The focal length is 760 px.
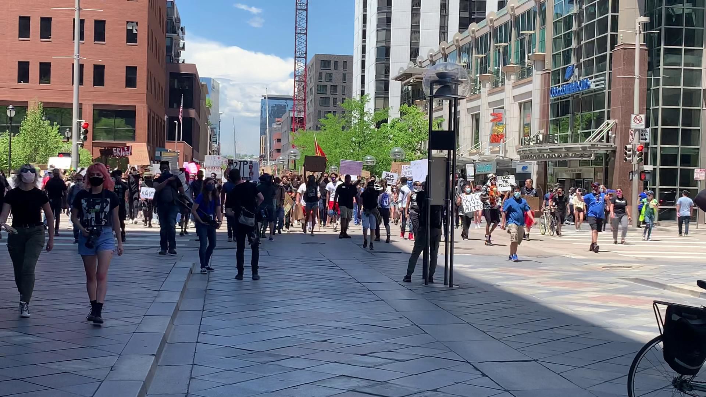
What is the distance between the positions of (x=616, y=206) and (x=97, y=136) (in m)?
47.4

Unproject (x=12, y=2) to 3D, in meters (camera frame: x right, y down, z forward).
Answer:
(-26.41, -15.22, 58.88)

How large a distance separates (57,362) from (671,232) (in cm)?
3141

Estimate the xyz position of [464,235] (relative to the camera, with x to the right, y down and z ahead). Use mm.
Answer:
(3635, 1208, 24797)

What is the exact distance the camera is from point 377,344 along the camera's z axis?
26.1ft

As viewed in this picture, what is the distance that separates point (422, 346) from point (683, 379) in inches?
127

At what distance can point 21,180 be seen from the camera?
858 centimetres

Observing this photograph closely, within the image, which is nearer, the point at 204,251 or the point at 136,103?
the point at 204,251

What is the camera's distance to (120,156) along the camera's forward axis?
131 feet

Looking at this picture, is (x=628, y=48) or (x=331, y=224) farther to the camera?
(x=628, y=48)

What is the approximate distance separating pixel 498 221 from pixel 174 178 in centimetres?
1155

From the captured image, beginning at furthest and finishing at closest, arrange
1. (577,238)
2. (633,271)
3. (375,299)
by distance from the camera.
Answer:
(577,238), (633,271), (375,299)

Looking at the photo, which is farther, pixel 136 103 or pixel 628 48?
pixel 136 103

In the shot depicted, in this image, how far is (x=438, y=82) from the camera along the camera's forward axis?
12.7m

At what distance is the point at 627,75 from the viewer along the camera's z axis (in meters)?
39.1

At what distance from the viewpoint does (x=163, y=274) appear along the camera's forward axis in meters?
12.7

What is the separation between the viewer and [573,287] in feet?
43.5

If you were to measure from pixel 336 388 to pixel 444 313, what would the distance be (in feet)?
13.3

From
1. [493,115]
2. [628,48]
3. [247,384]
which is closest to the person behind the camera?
[247,384]

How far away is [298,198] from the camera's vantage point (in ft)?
89.2

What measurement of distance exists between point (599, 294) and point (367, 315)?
15.4ft

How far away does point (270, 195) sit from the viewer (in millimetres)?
20875

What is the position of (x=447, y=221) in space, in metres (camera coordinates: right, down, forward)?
(1.53, 0.37, 12.25)
